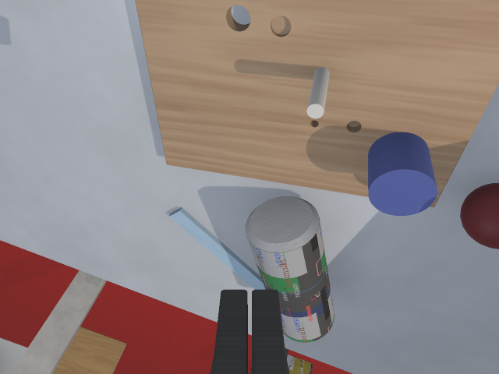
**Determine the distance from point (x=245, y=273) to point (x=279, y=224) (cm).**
12

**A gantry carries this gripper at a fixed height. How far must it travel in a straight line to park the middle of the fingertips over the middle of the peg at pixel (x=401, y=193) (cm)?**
8

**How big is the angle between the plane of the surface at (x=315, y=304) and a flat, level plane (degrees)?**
41

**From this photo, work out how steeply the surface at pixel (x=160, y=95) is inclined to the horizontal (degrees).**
0

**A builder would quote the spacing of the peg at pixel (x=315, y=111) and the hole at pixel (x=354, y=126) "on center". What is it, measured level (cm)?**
4

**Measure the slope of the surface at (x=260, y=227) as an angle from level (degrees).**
90

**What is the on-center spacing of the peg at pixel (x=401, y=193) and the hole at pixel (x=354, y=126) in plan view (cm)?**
3

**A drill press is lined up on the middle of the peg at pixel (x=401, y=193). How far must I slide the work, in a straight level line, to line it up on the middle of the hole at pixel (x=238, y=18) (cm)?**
12

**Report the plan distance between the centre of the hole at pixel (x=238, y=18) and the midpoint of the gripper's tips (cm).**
4

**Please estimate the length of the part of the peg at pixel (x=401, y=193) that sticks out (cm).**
3

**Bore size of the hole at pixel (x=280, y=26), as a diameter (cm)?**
1

